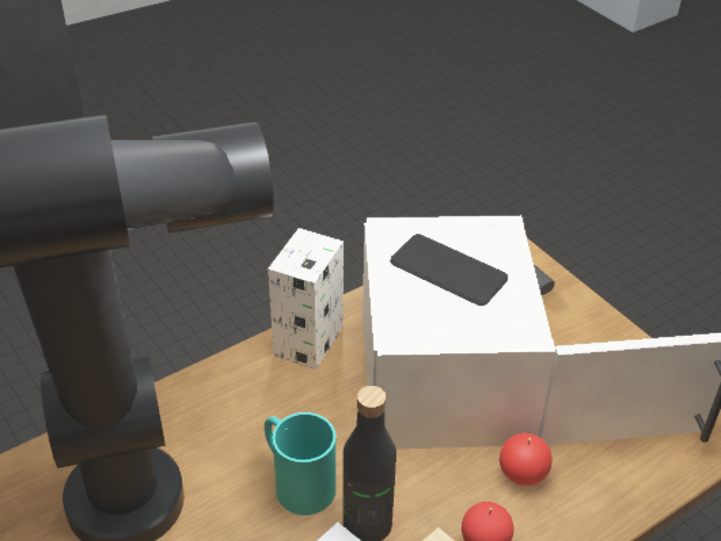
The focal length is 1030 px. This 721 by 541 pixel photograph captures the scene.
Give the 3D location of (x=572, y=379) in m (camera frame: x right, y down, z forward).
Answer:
(0.257, 0.132, 1.243)

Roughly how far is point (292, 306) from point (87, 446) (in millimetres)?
361

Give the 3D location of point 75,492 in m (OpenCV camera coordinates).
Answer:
(-0.339, 0.264, 1.224)

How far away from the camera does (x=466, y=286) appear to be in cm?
128.3

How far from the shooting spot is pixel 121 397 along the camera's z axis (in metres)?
1.059

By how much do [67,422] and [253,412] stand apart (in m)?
0.332

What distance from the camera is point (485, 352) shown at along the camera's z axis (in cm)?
120.9

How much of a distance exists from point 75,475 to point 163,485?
0.109 m

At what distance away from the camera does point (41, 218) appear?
780 mm

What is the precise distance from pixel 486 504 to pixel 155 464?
40.4 centimetres

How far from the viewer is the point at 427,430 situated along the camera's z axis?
4.265 feet

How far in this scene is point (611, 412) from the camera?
1.296 metres

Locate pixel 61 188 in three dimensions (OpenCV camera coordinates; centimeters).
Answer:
(-22.5, -6.2, 77.9)

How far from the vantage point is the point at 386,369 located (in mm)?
1220

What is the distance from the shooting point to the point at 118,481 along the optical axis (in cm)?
116.0

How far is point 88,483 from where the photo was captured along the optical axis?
1.175 m

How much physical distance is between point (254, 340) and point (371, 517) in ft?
1.233
